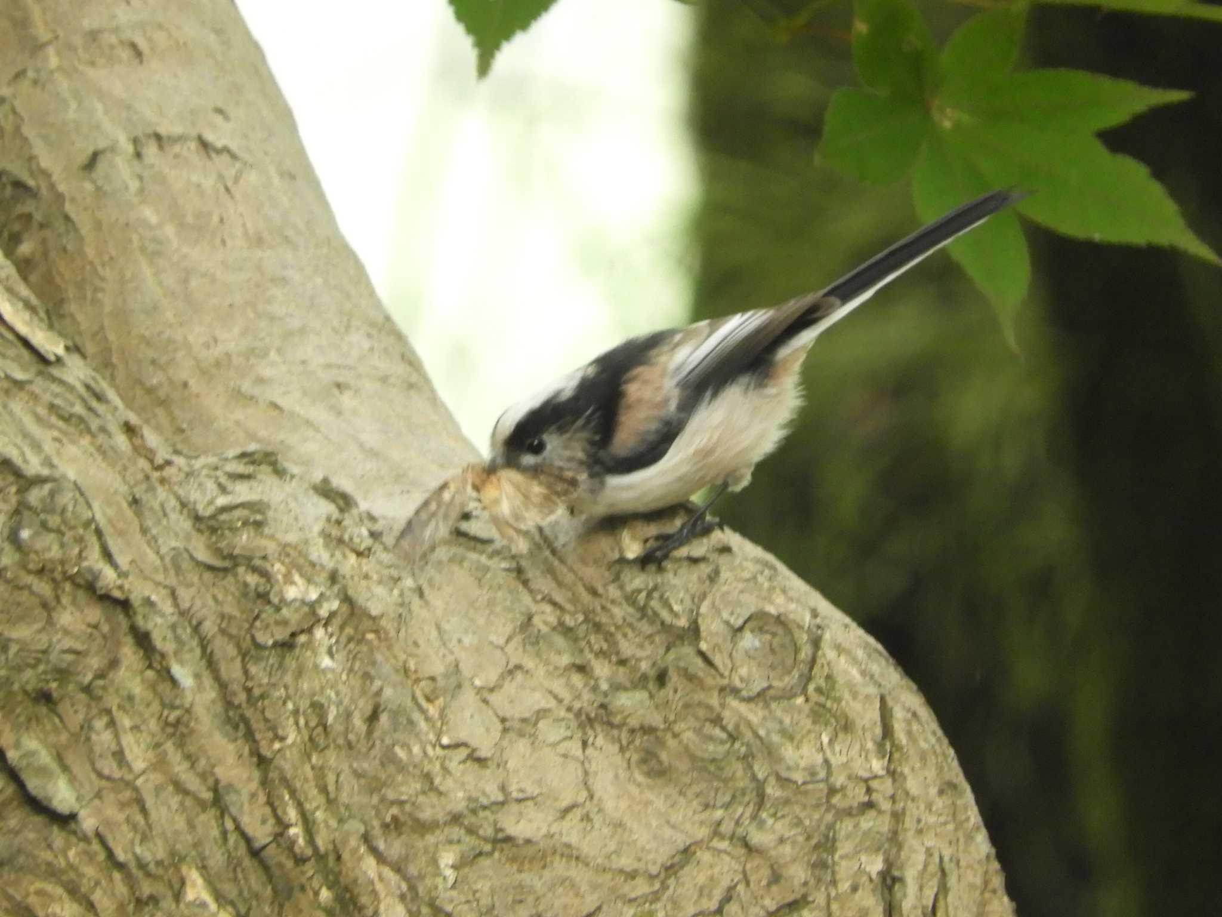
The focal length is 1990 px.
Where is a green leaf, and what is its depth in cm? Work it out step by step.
Location: (1054, 98)
Opposite edges: (938, 98), (1190, 95)
Size in the image = √((1190 − 938)² + (98 − 95)²) = 252 px
Actual size ≈ 5.2 cm
Depth = focal length × actual size ÷ size in the image = 1990 × 5.2 ÷ 252 = 41.1 cm
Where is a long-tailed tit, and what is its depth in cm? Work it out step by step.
Location: (669, 410)
Opposite edges: (410, 551), (1021, 194)
Size in the image = √((1021 − 410)² + (551 − 194)²) = 708 px
Actual size ≈ 15.8 cm
Depth = focal length × actual size ÷ size in the image = 1990 × 15.8 ÷ 708 = 44.4 cm
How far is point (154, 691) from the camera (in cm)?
36.3
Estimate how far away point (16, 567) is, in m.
0.347
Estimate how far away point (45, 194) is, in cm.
47.3
